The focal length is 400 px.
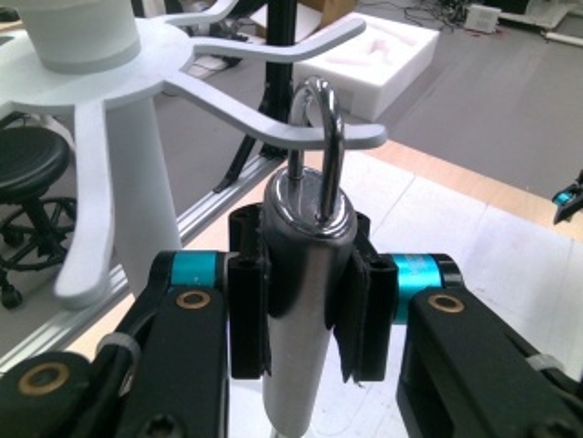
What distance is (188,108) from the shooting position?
6.717 ft

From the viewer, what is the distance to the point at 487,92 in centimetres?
237.0

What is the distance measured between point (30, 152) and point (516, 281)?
3.788 feet

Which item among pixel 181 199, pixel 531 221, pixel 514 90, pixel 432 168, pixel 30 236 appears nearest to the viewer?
pixel 531 221

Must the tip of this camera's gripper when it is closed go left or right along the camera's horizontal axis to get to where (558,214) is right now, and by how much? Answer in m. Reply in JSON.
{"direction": "right", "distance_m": 0.290}

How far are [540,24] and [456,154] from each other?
1970 millimetres

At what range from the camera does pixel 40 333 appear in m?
1.098

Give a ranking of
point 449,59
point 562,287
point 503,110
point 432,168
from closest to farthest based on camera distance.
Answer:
point 562,287
point 432,168
point 503,110
point 449,59

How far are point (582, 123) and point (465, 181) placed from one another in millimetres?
1912

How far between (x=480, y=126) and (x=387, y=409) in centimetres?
197.9

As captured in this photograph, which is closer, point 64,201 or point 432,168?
point 432,168

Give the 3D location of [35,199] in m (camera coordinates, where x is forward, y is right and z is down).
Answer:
(1.103, -0.761, -0.057)

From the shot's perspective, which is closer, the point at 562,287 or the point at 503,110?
the point at 562,287

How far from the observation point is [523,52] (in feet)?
9.291

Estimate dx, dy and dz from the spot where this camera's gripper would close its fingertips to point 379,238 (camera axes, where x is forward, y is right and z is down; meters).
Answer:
(0.503, 0.133, 0.023)

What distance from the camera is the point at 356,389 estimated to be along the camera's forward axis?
448 millimetres

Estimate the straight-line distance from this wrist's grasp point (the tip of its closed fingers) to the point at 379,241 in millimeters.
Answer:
515

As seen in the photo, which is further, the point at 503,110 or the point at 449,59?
the point at 449,59

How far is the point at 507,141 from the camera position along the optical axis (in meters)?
2.005

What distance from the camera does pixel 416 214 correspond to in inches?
26.01

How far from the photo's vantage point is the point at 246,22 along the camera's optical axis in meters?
2.759

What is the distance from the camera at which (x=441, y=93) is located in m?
2.314

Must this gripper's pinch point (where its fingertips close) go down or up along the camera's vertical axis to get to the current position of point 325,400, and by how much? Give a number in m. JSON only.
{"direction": "down", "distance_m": 0.192}

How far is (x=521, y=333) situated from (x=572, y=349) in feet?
0.186

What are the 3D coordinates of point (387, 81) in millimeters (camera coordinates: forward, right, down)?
(1964, 460, -671)

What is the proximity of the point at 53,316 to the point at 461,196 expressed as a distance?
1.169m

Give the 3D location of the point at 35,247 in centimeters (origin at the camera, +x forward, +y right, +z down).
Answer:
(119.9, -82.8, 9.2)
